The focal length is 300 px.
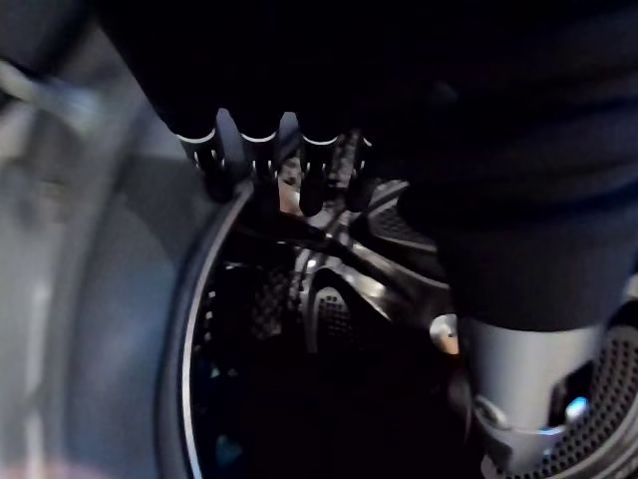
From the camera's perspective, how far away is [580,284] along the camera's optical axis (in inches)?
2.71

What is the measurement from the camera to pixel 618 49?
0.102 ft

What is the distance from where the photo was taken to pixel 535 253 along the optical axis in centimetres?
6.7

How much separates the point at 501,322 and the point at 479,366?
32 millimetres

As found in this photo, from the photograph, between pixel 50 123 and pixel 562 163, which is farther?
pixel 50 123

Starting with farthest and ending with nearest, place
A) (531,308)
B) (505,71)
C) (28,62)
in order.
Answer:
(28,62) > (531,308) > (505,71)

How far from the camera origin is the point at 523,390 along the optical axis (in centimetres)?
10.3

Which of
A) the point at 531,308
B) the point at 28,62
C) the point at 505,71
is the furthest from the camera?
the point at 28,62

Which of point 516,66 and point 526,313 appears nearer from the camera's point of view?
point 516,66

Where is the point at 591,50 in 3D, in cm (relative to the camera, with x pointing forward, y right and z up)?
(3.4, 3.0, 2.2)

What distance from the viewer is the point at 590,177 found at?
6.5 centimetres

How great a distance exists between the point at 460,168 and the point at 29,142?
6.42 inches

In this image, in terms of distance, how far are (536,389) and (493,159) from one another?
7.4 centimetres

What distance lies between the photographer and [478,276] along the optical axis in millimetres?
85

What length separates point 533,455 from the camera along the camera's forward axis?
0.372 feet

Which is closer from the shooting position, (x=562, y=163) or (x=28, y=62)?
(x=562, y=163)

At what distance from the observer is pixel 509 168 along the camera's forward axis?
0.238 ft

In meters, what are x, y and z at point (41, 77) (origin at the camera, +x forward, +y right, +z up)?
(0.120, -0.114, 0.069)

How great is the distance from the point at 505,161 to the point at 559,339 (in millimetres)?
50

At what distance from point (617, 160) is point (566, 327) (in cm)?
4.2

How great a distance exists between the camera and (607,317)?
0.07 metres

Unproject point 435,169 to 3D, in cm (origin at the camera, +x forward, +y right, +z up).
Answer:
(7.5, 2.7, 2.0)

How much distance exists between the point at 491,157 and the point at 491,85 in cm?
1.6
